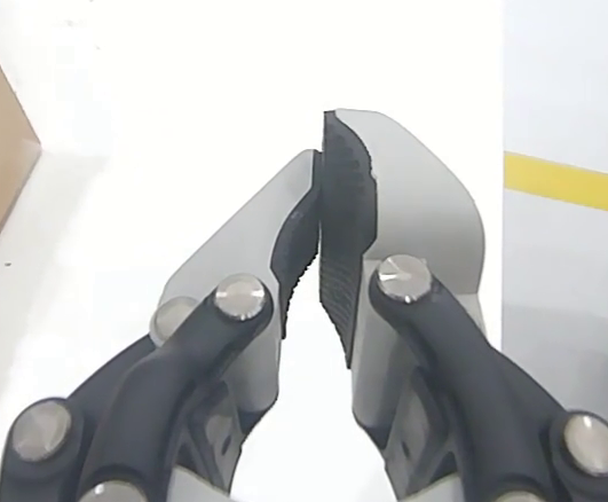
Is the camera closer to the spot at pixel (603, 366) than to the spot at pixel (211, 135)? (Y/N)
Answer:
N
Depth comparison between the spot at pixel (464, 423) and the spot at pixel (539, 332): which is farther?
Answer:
The spot at pixel (539, 332)
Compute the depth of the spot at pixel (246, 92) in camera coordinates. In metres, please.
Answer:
0.412 m
